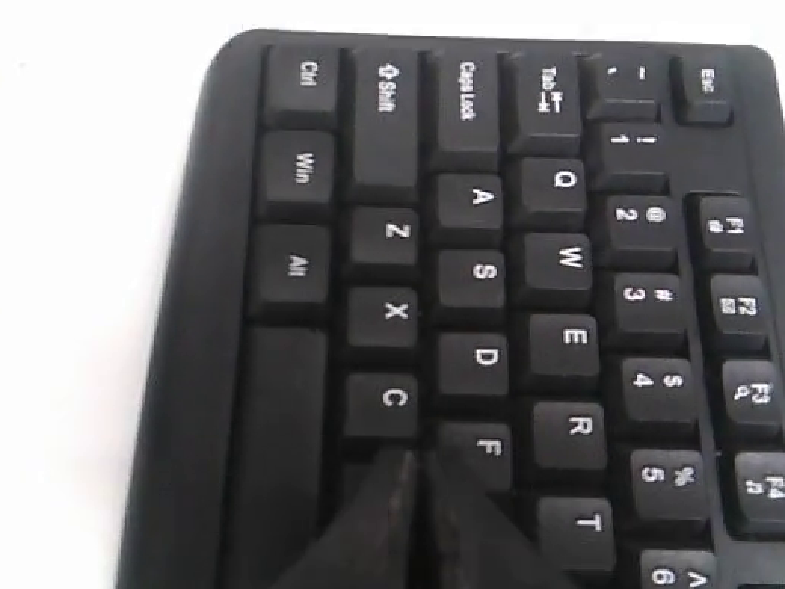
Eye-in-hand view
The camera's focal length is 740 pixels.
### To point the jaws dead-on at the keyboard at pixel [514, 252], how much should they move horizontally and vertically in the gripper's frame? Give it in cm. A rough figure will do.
The gripper should go 2 centimetres to the right and 3 centimetres up.

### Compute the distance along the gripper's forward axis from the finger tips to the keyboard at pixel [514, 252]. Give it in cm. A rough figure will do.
Something like 6 centimetres.

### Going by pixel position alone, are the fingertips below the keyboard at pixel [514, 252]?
Yes.

